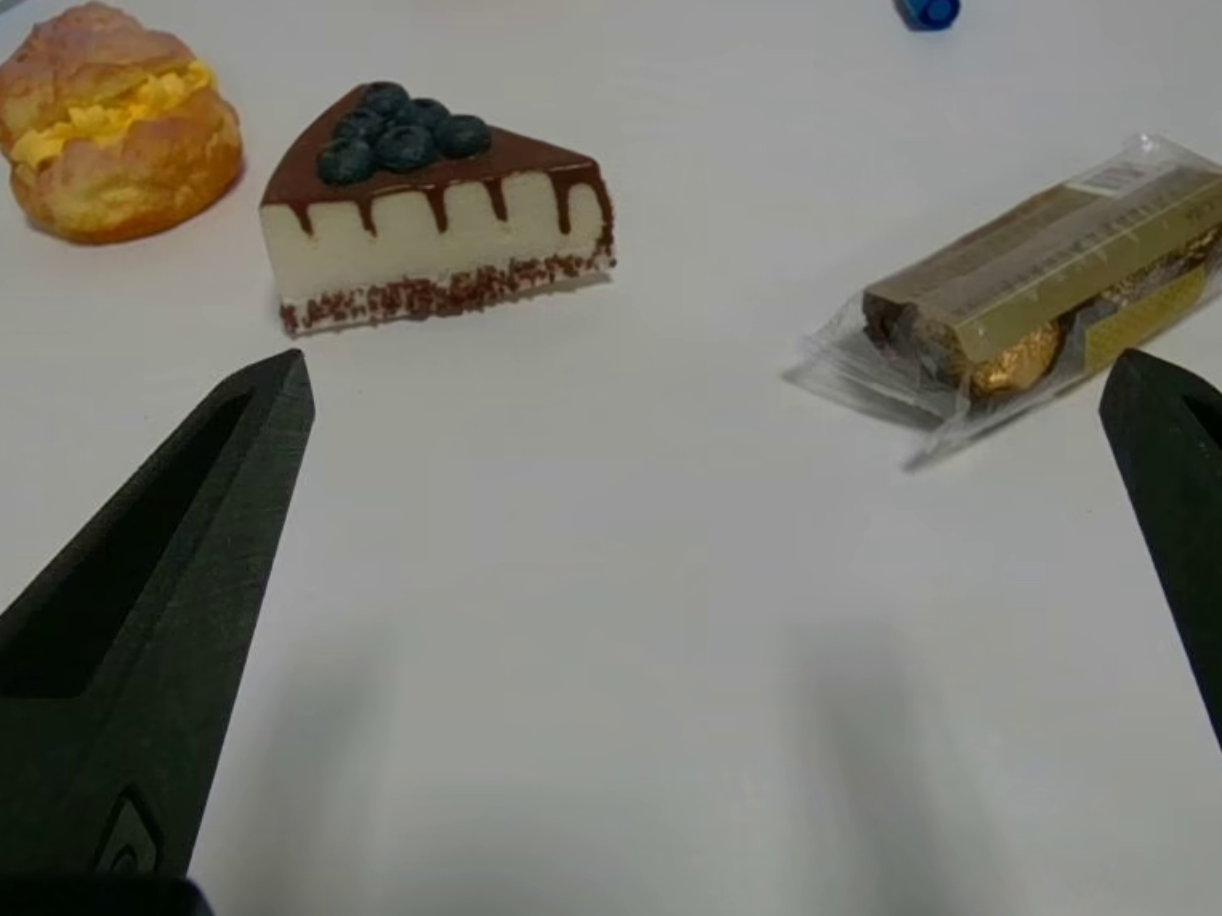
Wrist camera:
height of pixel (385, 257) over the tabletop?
It's 0.8 inches up.
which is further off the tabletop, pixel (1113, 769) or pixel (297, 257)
Pixel (297, 257) is higher.
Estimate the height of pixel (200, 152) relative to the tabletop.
It's 0.8 inches up.
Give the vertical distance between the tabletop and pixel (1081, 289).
It's 1.3 inches up.
